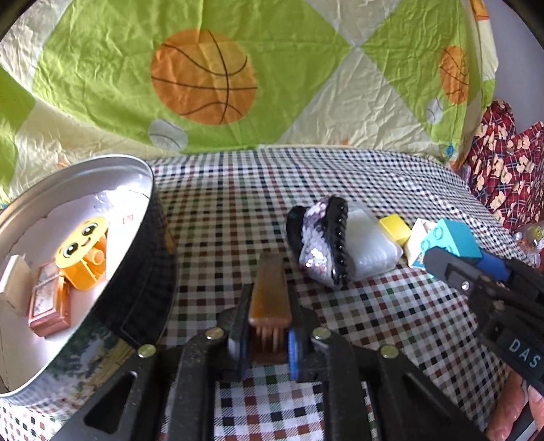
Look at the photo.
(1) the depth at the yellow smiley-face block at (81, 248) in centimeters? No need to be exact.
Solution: About 13cm
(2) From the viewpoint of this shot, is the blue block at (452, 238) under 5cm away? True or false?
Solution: False
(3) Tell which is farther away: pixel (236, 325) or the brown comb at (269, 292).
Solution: The brown comb at (269, 292)
